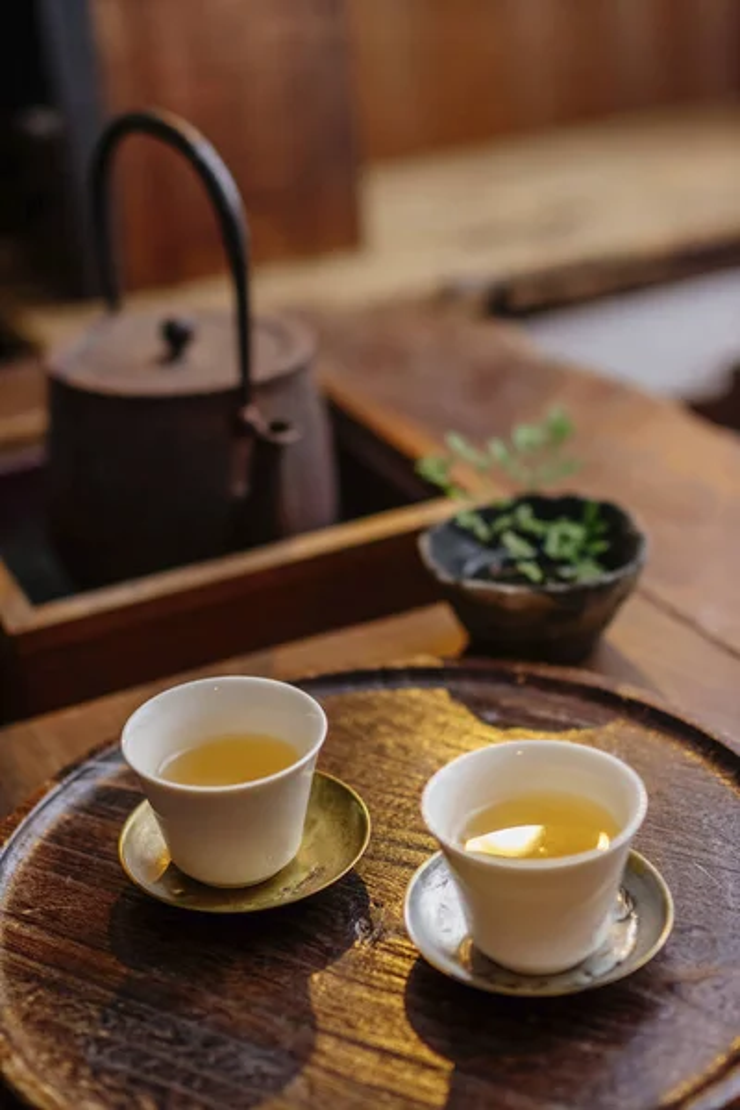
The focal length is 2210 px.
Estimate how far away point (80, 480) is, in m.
1.123
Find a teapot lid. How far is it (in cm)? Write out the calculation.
Position in the image: (178, 354)
Endpoints: (50, 361), (313, 345)
Size in the image = √((313 − 50)² + (361 − 345)²) = 263 px
True size ≈ 13.4 cm
Distance from the camera = focal length × true size ÷ size in the image = 2210 × 13.4 ÷ 263 = 112.6 cm
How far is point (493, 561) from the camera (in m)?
0.994
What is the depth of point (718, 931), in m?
0.779
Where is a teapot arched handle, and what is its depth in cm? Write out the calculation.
Position in the image: (217, 195)
Endpoints: (124, 113), (250, 420)
Size in the image = √((250 − 124)² + (420 − 113)²) = 332 px
True size ≈ 16.1 cm
Distance from the camera = focal length × true size ÷ size in the image = 2210 × 16.1 ÷ 332 = 107.2 cm
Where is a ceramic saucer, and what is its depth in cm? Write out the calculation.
Position in the image: (487, 975)
Endpoints: (409, 935), (668, 933)
Size in the image = √((668 − 409)² + (935 − 933)²) = 259 px
True size ≈ 9.1 cm
Distance from the camera = focal length × true size ÷ size in the image = 2210 × 9.1 ÷ 259 = 77.6 cm
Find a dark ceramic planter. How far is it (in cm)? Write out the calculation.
Position in the image: (533, 604)
Endpoints: (443, 589), (633, 585)
Size in the image = √((633 − 443)² + (589 − 585)²) = 190 px
True size ≈ 8.3 cm
Distance from the camera = focal length × true size ÷ size in the image = 2210 × 8.3 ÷ 190 = 96.5 cm
